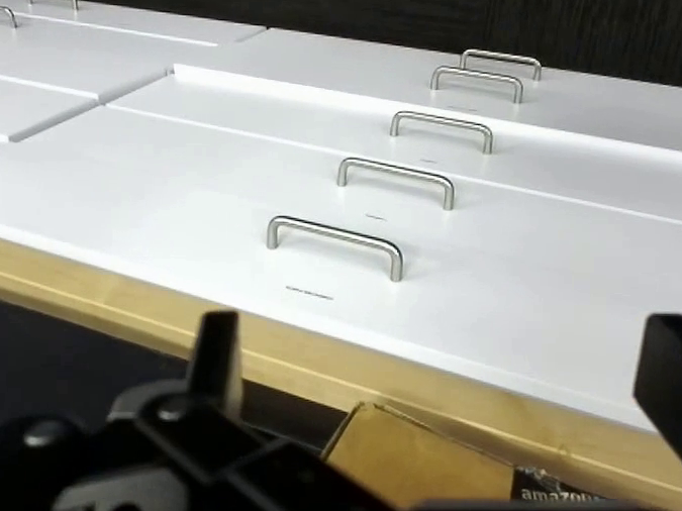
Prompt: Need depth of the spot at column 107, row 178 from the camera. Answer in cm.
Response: 67.2 cm or so.

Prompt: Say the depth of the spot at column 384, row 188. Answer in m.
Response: The camera is 0.684 m from the spot at column 384, row 188.

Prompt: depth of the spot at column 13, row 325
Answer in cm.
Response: About 47.2 cm from the camera.

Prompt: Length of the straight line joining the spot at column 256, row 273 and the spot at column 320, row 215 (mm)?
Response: About 111 mm apart.

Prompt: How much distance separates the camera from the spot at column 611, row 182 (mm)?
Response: Estimated at 731 mm.

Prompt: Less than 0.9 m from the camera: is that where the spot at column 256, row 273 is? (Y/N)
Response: Y

